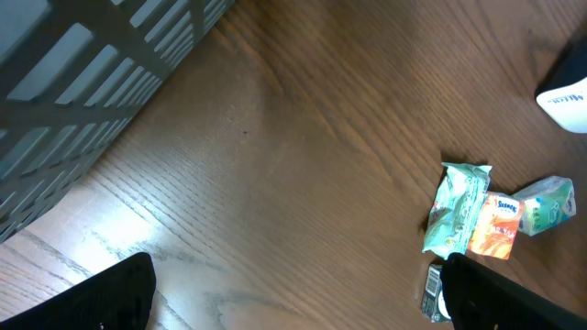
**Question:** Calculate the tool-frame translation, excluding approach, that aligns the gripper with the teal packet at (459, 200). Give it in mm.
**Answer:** It's 184 mm to the right and 109 mm down in the gripper's frame.

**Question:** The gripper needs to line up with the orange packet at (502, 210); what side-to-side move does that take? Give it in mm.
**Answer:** That's 244 mm to the right.

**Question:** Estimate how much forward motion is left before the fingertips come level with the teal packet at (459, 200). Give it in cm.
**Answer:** I'd say 21.0 cm.

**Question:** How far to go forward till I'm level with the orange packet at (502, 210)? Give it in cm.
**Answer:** Roughly 22.0 cm.

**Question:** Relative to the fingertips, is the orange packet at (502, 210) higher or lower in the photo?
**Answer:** In the photo, the orange packet at (502, 210) appears higher than the fingertips.

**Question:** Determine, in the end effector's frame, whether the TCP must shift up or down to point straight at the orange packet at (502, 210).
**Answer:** Go down.

